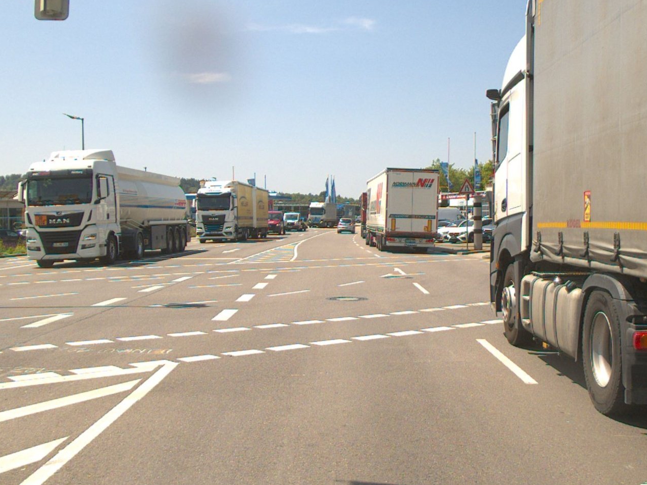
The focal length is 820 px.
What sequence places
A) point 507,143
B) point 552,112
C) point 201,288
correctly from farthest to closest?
point 201,288 → point 507,143 → point 552,112

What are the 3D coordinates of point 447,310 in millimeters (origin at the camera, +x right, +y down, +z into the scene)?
(2120, 1102, 14007)

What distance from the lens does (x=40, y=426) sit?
240 inches

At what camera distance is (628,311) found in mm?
6142

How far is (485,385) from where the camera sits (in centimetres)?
767

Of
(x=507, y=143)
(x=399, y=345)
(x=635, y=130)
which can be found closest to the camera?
(x=635, y=130)

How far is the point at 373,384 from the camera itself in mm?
7699

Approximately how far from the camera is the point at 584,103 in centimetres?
714

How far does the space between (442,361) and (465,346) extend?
1.25 metres

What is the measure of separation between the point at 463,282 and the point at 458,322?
7.72 metres

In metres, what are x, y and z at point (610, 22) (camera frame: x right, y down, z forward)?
(2.30, -1.68, 6.51)

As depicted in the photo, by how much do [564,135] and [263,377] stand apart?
361 cm

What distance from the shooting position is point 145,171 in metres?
34.4

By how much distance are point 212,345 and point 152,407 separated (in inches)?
125

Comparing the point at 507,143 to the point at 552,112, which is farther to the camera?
the point at 507,143

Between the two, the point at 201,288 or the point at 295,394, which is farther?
the point at 201,288

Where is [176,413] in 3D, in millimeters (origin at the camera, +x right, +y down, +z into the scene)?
(-1159, 1284, 6559)

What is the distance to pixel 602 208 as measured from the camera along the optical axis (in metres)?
6.68

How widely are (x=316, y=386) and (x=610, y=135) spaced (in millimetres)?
3316

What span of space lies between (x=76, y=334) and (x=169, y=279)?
33.4 ft

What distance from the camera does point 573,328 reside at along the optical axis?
7.50 meters

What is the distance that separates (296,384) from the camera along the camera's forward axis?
7.74m

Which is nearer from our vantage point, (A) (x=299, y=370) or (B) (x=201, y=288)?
(A) (x=299, y=370)
